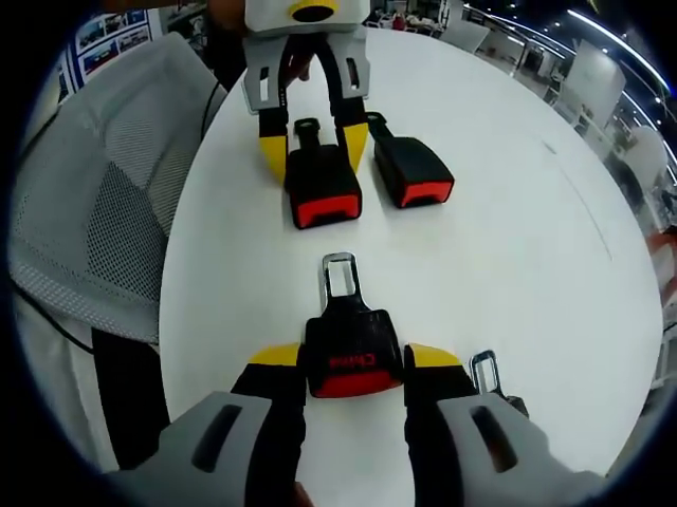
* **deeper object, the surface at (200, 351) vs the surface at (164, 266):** surface at (164, 266)
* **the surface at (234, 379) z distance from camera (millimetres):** 112
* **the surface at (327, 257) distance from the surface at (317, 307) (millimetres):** 36
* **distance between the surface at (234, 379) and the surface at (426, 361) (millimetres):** 113
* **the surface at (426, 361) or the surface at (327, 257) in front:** surface at (426, 361)
